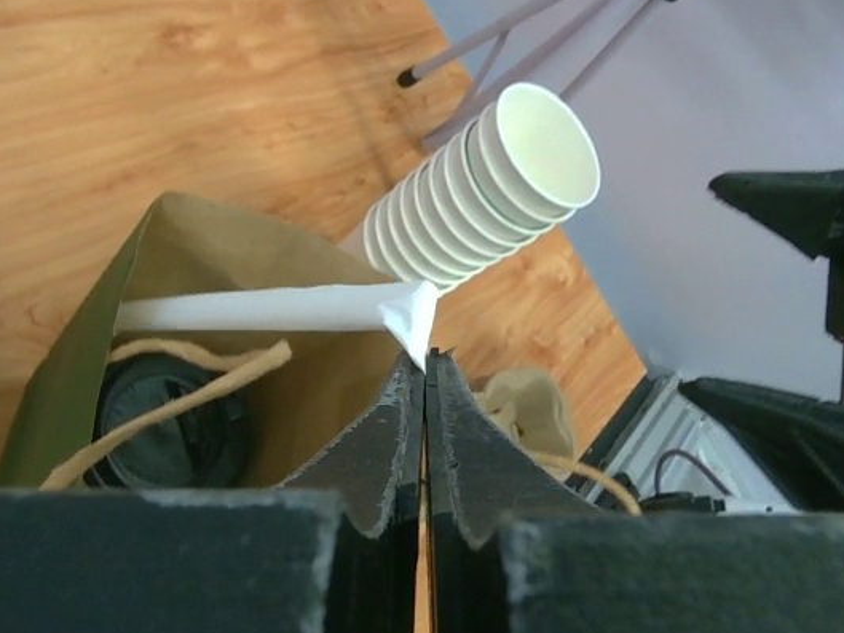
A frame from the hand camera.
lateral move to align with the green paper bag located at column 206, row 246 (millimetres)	90 left
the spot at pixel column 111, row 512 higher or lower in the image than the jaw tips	lower
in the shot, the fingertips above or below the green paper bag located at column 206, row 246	below
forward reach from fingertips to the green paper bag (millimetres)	105
